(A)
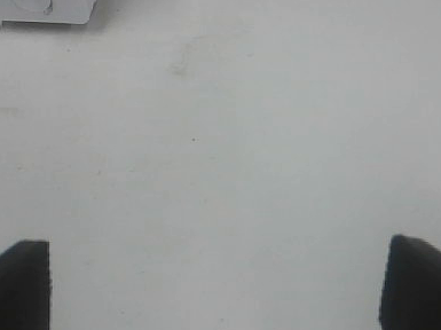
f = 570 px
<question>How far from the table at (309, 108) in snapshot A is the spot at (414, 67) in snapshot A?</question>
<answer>My estimate is 4.4 in.</answer>
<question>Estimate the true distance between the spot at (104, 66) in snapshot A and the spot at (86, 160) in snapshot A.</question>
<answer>Roughly 4.2 in.</answer>
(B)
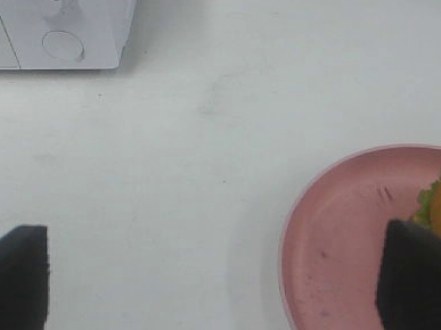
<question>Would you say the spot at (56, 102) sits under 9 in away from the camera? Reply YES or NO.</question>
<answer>NO.</answer>
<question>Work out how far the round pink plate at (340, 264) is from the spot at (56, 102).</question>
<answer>It comes to 11.3 in.</answer>
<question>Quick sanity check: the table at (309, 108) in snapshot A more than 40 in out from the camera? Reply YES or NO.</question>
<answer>NO.</answer>
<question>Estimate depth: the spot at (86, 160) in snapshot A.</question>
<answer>Approximately 16.8 in.</answer>
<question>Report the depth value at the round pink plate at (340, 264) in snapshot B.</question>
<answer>I'd estimate 16.0 in.</answer>
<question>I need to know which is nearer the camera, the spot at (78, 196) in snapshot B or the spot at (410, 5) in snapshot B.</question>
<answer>Should be the spot at (78, 196) in snapshot B.</answer>
